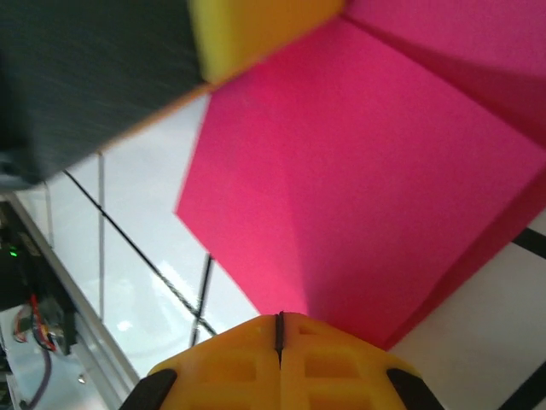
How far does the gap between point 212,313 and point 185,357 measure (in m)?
0.080

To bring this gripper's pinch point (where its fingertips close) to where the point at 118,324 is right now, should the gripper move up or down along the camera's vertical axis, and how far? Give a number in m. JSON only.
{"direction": "down", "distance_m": 0.045}

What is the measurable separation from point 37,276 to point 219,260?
29.3 cm

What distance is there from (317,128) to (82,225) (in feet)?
0.691

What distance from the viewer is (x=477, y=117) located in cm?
6.5

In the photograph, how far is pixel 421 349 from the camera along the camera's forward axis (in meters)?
0.085

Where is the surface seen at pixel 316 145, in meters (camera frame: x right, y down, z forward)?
(0.012, -0.017, 0.090)

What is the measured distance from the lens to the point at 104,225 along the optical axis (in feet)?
0.682

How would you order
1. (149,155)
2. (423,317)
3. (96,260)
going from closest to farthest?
1. (423,317)
2. (149,155)
3. (96,260)

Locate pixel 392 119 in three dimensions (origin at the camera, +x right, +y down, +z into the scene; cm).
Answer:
(2.7, -2.0, 7.5)

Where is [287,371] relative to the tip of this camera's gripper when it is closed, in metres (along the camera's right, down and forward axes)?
(0.001, -0.004, -0.030)

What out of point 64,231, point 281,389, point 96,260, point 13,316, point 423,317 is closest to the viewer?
point 281,389

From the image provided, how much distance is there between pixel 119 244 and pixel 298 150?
14.8 centimetres

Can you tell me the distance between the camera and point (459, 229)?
0.232 ft

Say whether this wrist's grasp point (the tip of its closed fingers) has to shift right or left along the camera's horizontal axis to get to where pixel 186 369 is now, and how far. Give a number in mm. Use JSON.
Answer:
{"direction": "left", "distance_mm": 18}

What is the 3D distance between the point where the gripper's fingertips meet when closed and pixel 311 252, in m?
0.024

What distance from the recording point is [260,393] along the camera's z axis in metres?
0.056

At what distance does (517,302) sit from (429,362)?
27mm

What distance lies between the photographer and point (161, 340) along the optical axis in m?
0.189

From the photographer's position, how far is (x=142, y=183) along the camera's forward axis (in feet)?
0.535

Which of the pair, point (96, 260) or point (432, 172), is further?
point (96, 260)

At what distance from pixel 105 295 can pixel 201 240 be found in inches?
5.64

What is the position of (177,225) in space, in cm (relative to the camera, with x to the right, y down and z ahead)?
(-4.3, 0.8, 15.0)

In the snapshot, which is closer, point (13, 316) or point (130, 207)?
point (130, 207)

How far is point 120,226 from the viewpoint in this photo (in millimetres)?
192

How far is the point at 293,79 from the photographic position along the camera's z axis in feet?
0.297
